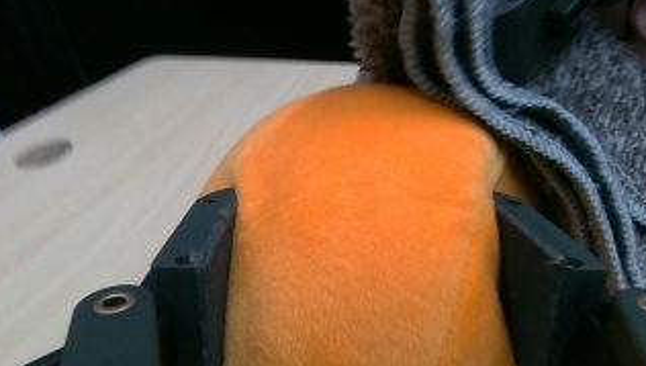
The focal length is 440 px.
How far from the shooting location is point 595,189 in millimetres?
113

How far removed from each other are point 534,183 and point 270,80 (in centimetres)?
40.3

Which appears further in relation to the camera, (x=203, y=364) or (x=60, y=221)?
(x=60, y=221)

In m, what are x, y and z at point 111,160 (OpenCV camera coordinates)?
(-0.182, -0.019, 0.377)

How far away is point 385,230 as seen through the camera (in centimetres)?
8.1

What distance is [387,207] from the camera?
0.274 ft

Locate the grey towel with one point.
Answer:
(602, 129)

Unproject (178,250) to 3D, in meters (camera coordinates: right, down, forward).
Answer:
(-0.024, 0.011, 0.074)

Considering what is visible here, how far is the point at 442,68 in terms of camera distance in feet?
0.34

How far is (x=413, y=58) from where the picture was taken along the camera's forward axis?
0.347 feet

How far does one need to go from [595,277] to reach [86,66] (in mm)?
1551

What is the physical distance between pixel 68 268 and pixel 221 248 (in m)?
0.24

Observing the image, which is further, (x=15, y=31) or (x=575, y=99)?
(x=15, y=31)

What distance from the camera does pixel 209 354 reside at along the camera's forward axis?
7.3 centimetres

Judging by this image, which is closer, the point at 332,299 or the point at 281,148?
the point at 332,299

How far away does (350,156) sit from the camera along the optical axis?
0.09 metres

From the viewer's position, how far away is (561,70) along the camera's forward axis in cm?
12.8

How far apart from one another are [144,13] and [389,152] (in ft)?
4.81
